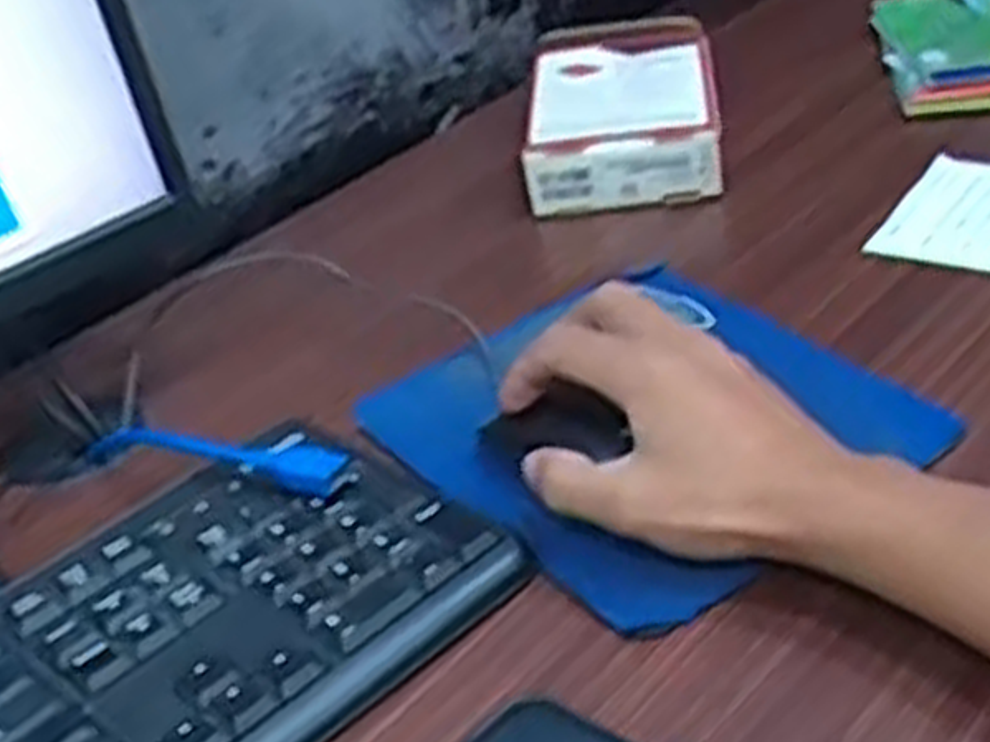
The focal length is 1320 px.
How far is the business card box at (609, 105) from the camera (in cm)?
75.1
